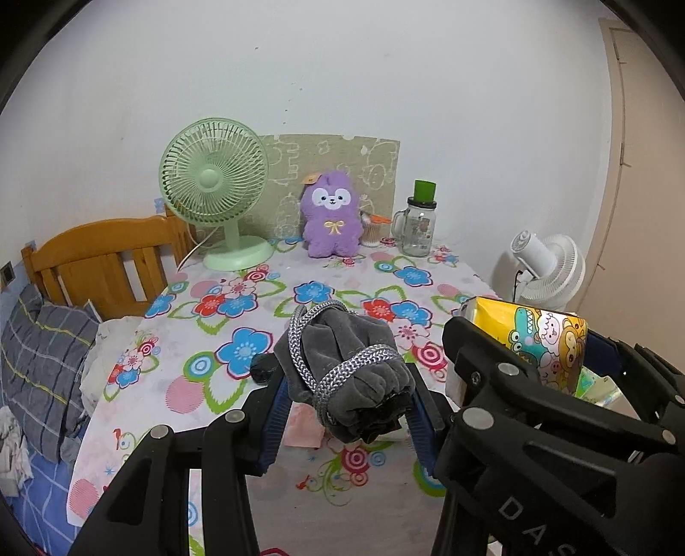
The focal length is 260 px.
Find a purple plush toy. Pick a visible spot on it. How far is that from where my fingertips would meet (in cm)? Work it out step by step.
Where the fingertips would meet: pixel (344, 367), depth: about 13.1 cm
Purple plush toy: pixel (329, 205), depth: about 58.0 cm
Ahead = object depth - fingertip depth = 58.0 - 13.1 = 44.9 cm
Right of the fingertips: about -3.6 cm
Down from the fingertips: about -24.9 cm
Straight-line distance = sqrt(ahead^2 + right^2 + down^2) = sqrt(44.9^2 + (-3.6)^2 + (-24.9)^2) = 51.5 cm
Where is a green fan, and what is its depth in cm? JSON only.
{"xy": [215, 167], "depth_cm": 37.8}
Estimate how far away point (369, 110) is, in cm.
55.0
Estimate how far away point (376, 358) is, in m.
0.094
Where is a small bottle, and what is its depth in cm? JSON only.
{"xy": [415, 223], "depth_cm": 59.9}
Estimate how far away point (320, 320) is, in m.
0.113
